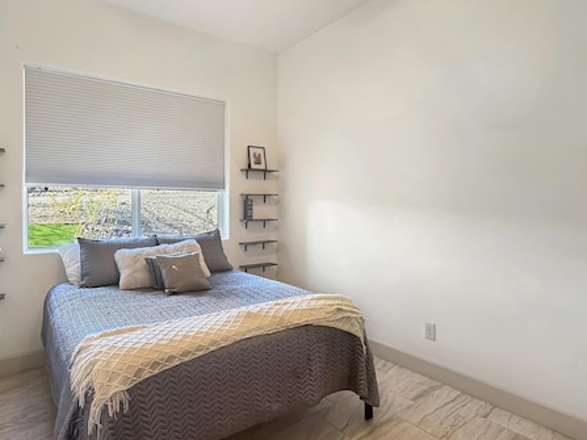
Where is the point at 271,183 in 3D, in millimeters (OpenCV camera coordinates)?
(-254, -392, 4013)

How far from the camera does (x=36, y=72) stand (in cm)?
271

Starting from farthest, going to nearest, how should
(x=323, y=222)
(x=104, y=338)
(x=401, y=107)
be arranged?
(x=323, y=222), (x=401, y=107), (x=104, y=338)

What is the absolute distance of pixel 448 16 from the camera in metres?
2.56

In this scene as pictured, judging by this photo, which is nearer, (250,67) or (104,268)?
(104,268)

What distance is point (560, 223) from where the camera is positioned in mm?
2076

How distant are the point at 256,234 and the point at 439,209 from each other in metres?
1.93

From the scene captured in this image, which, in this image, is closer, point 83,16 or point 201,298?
point 201,298

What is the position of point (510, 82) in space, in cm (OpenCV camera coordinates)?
(127, -80, 226)

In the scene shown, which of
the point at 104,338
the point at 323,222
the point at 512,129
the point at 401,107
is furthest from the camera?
the point at 323,222

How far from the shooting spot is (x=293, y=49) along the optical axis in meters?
3.83

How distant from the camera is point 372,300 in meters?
3.06

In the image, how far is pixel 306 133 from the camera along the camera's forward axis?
367 centimetres

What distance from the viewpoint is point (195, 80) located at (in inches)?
136

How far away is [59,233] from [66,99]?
1.06 metres

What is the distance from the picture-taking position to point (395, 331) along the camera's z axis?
288 centimetres

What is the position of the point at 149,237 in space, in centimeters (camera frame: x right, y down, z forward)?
(-122, 15, 302)

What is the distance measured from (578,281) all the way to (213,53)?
133 inches

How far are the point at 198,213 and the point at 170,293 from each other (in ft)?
4.45

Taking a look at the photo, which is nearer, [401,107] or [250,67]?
[401,107]

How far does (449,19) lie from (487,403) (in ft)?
8.20

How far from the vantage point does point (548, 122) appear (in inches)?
83.1

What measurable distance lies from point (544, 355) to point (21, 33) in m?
4.04
